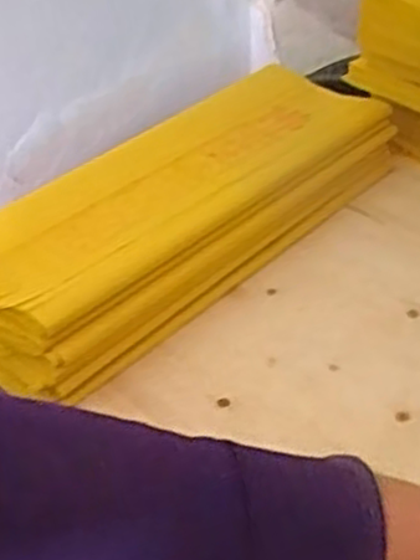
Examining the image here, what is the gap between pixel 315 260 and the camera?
0.629m

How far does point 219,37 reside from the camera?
48.92 inches

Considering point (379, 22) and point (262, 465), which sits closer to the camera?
point (262, 465)

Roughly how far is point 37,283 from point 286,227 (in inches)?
7.72

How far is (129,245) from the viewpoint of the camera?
559mm

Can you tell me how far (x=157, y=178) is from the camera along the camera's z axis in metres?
0.630

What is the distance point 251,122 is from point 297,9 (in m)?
0.584

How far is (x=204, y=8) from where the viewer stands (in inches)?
47.62

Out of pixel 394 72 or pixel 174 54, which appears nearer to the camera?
pixel 394 72

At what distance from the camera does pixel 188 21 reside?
119.9 centimetres

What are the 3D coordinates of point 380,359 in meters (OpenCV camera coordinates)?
(0.108, 0.050, 0.547)

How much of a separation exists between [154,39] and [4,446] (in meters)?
0.971

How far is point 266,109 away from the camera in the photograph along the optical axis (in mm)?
709

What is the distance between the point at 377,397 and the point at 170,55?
78.8 cm

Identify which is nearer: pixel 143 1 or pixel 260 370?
pixel 260 370

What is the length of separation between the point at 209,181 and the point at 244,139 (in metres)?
0.077

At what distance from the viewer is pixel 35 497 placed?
0.866ft

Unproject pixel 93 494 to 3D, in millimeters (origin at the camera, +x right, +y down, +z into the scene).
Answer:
(-36, 65, 274)

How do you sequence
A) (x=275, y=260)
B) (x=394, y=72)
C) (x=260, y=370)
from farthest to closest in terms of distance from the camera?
(x=394, y=72) → (x=275, y=260) → (x=260, y=370)

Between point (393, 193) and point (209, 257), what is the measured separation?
0.647 ft

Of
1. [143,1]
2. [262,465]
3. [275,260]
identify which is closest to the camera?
[262,465]

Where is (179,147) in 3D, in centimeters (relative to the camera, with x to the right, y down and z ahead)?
(-2.4, -10.5, 66.7)

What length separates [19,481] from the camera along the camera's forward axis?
265mm
